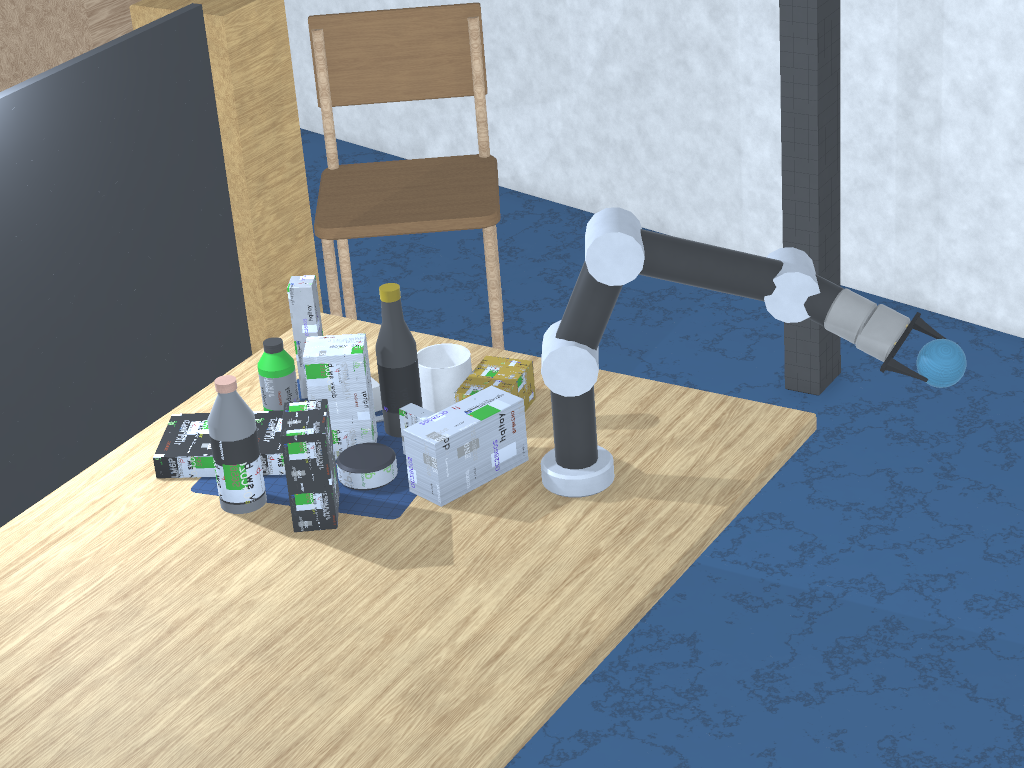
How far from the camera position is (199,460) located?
3049 millimetres

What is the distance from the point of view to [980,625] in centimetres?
411.5

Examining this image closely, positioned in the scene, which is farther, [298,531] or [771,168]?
[771,168]

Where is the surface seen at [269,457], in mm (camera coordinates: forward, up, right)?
(3039, -106, -349)

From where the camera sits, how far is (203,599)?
9.086 ft

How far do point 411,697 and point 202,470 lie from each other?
0.66 metres

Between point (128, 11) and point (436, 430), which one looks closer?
point (436, 430)

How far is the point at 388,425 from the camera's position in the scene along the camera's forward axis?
3.13m

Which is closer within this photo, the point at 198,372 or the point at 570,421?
the point at 570,421

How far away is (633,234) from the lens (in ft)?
9.08

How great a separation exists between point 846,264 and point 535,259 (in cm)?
87.2

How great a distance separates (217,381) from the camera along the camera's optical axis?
9.506 feet

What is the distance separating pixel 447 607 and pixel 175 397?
97.8 cm

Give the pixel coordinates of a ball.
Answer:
(941, 363)

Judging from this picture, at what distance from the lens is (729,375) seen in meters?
5.13

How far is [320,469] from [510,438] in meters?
0.29

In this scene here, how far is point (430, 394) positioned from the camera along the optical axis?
3.16 meters

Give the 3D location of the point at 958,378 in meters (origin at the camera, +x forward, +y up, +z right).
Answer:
(2.855, 0.007, 0.604)
